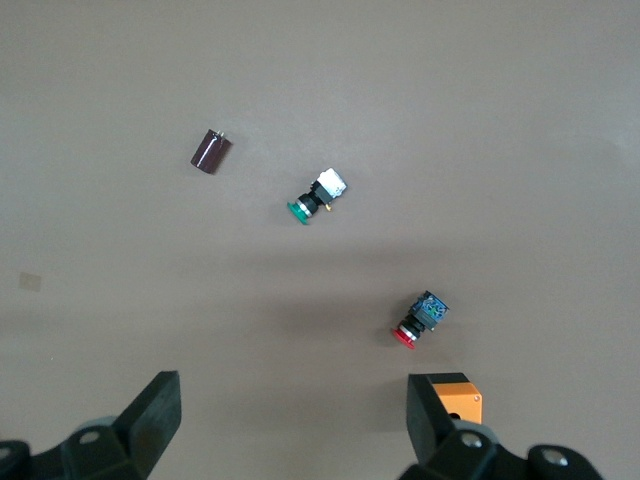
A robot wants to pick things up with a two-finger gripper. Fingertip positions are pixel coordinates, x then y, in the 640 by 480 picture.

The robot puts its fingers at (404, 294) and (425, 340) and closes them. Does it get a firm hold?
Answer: Yes

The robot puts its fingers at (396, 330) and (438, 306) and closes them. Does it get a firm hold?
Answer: No

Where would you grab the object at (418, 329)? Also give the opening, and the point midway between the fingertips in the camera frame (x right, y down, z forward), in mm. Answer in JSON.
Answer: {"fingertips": [[398, 304], [436, 332]], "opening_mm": 69, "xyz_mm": [134, 109, 547]}

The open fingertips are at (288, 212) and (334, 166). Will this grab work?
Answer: Yes

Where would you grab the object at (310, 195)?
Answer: [[303, 180], [334, 214]]

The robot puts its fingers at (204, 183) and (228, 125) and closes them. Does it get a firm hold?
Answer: Yes

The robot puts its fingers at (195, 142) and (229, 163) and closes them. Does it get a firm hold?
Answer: Yes

